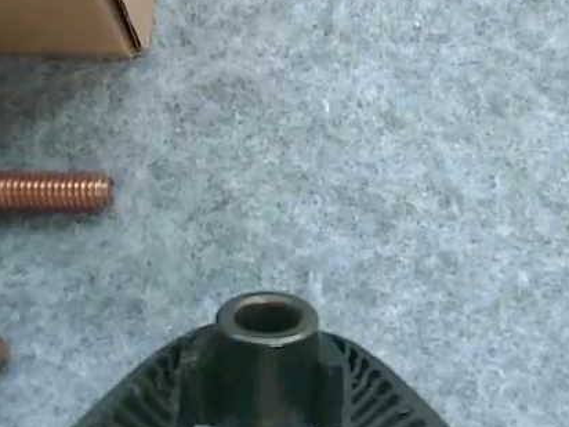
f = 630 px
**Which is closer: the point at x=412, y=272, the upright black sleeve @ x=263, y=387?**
That's the upright black sleeve @ x=263, y=387.

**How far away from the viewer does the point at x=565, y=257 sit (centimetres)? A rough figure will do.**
That's 14 cm.

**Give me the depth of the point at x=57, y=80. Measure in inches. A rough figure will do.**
The camera is 6 in from the point at x=57, y=80.

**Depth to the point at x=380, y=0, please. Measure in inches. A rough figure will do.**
It's 6 in away.

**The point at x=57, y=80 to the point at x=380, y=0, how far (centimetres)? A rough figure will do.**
8 cm or so.

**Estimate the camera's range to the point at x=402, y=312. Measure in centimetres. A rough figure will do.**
14 cm from the camera.

